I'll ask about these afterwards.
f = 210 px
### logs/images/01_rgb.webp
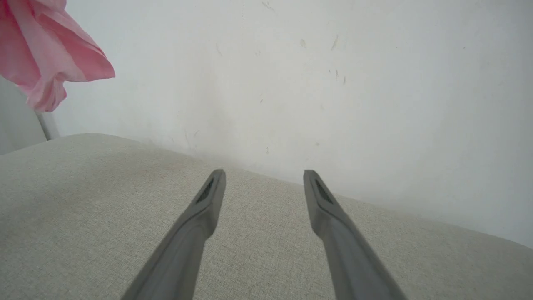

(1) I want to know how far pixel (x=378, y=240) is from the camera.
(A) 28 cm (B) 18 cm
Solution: A
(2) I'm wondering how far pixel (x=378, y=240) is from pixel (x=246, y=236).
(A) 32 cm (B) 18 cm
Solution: B
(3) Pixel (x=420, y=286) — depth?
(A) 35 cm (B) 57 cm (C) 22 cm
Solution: C
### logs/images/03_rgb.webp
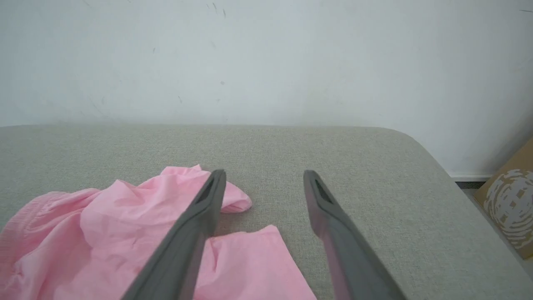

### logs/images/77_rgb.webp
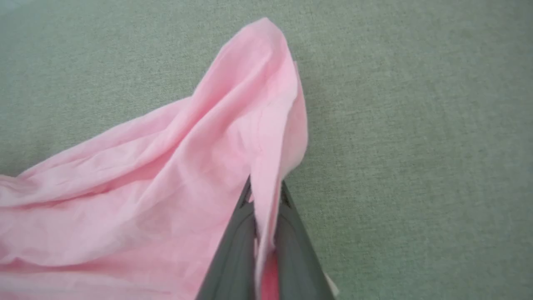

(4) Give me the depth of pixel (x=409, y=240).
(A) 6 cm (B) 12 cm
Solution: B
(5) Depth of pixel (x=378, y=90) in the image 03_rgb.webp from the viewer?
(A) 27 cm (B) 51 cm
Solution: B
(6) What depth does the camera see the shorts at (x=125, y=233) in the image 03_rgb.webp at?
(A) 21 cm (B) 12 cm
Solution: A
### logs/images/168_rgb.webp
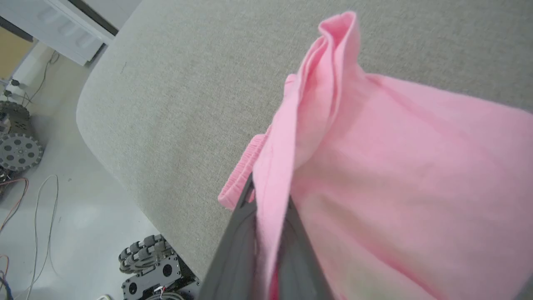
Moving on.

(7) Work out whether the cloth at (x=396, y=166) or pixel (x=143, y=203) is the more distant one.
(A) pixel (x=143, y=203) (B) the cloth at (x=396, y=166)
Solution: A
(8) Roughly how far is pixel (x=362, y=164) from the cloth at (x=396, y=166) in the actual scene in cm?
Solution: 2 cm.
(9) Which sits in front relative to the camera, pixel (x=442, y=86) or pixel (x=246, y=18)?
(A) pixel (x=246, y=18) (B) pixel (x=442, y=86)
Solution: B
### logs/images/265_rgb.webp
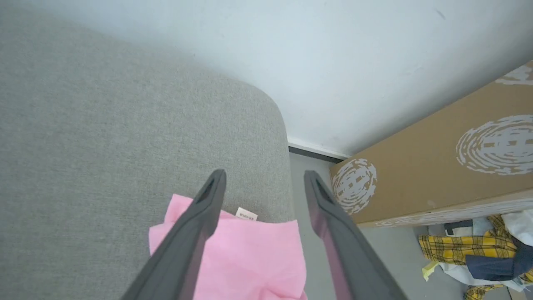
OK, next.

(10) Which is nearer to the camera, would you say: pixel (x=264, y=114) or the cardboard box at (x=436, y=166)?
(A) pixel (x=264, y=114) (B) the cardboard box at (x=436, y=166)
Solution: A
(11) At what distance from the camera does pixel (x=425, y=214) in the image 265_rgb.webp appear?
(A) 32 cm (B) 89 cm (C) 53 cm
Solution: C
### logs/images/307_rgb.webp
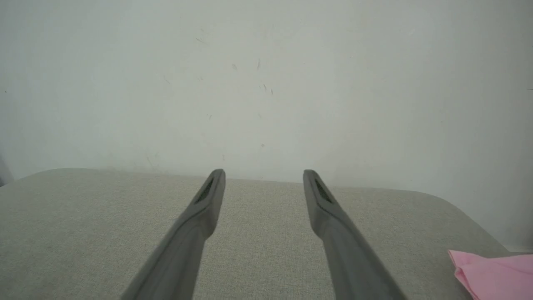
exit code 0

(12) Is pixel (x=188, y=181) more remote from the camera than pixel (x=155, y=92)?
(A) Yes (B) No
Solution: B
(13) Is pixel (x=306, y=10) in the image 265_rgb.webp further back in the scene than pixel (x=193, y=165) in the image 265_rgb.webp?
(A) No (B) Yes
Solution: B
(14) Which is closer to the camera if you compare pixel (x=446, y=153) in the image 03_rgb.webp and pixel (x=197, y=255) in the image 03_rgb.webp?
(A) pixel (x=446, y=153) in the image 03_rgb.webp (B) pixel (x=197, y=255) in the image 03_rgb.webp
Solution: B
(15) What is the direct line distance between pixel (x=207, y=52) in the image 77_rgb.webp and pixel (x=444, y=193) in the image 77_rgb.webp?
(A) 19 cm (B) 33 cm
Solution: A
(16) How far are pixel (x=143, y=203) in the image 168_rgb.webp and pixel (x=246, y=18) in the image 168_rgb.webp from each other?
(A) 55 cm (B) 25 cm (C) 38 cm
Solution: B
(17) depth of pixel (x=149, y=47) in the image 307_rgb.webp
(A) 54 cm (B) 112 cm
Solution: A
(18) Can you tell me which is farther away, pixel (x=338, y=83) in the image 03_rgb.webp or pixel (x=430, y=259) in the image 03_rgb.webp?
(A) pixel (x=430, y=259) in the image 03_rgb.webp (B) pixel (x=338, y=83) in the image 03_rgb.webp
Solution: B
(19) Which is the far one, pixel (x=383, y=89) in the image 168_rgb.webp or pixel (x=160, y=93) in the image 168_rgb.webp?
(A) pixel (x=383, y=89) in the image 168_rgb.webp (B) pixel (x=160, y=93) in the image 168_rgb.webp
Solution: B
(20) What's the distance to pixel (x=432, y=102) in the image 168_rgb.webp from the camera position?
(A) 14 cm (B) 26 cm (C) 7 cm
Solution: A
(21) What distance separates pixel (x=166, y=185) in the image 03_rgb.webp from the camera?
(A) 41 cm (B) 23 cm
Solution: B
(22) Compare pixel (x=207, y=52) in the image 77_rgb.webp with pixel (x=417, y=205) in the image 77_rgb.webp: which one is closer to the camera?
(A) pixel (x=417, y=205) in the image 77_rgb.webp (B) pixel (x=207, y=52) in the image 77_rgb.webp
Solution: A
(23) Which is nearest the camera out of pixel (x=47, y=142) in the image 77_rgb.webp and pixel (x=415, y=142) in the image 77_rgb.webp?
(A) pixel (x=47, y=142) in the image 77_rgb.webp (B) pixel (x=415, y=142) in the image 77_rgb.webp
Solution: B
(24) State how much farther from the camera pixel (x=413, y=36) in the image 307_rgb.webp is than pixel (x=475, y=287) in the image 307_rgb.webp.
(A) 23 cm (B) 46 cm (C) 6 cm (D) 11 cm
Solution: A
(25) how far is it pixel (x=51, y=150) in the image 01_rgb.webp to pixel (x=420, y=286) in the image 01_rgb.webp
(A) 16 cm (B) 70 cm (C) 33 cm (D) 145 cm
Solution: B
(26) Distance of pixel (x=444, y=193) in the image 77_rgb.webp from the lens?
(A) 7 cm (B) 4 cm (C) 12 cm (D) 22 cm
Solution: C
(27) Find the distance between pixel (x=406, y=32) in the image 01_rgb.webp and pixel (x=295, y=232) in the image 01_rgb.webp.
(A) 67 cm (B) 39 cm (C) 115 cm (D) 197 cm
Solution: B
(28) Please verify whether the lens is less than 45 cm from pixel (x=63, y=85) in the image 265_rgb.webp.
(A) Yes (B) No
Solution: A
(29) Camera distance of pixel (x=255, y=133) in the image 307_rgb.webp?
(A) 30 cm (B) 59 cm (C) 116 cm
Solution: B
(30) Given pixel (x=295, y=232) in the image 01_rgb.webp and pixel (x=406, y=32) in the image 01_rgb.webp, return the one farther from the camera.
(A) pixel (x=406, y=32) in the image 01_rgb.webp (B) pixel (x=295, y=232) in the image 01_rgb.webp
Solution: A
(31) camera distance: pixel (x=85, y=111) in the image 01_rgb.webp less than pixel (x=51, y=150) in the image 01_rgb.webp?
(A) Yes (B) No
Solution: B
